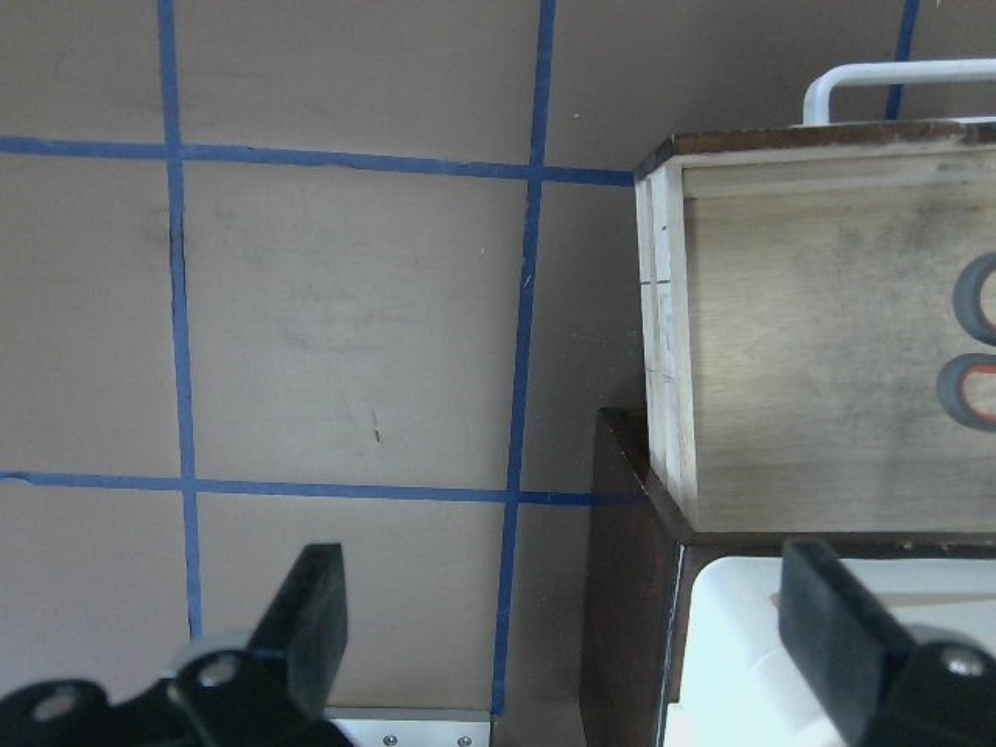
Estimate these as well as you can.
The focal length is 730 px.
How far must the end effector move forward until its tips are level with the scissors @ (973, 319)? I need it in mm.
268 millimetres
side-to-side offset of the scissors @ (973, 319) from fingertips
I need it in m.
right by 0.246 metres
